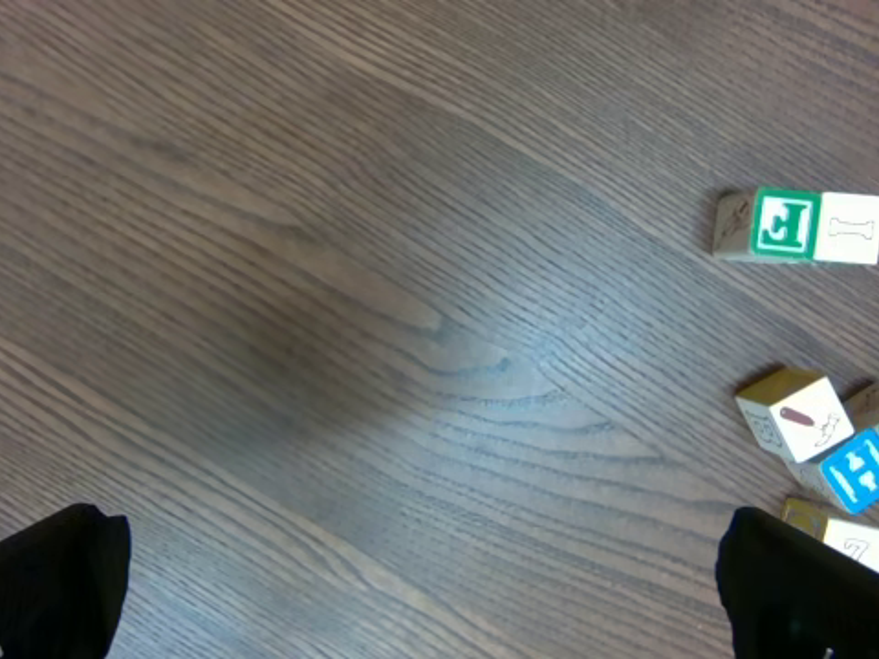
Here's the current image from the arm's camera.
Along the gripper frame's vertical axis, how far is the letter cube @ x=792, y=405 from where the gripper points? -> Down: 0.077 m.
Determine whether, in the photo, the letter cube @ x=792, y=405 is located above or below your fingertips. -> Above.
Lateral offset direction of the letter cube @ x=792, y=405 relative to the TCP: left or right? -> Right.
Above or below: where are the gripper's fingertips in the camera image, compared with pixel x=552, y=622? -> Above.
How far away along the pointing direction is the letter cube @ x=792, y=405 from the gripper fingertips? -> Around 0.157 m.
